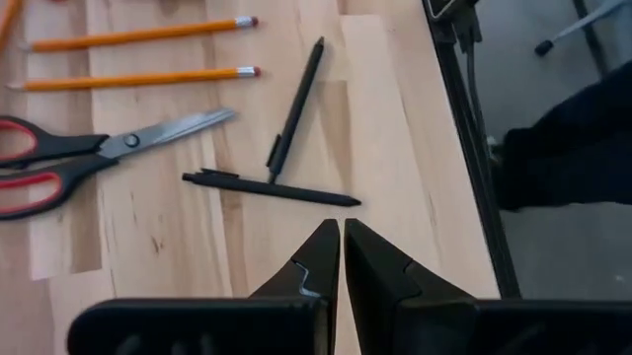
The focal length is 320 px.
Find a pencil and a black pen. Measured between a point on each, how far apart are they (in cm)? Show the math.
Pencil: at (247, 21), depth: about 28.1 cm
Black pen: at (279, 151), depth: about 26.1 cm
Gap across the image: about 12.1 cm
Depth gap = 28.1 - 26.1 = 2.0 cm
Straight-line distance = sqrt(gap across the image^2 + depth gap^2) = sqrt(12.1^2 + 2.0^2) = 12.3 cm
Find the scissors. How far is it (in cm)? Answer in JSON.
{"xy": [104, 148], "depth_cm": 23.7}
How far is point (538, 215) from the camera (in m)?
1.239
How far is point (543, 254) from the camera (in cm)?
120.1
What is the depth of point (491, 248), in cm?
28.6
